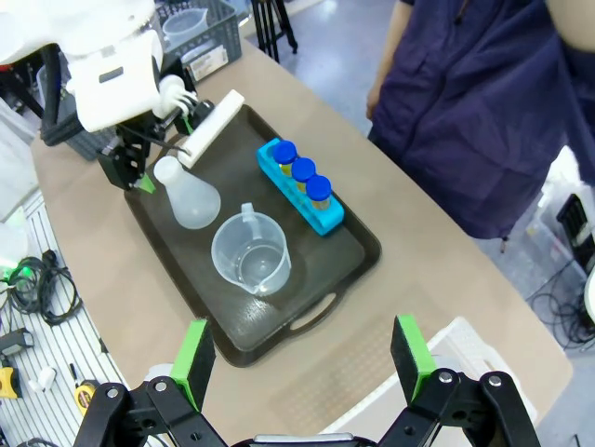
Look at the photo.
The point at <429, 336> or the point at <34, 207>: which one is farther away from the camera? The point at <34, 207>
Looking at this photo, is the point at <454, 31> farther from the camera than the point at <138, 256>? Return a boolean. False
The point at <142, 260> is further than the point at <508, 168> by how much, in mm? 98 mm
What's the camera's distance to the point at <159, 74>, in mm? 239 mm
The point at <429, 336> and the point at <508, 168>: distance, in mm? 288 mm
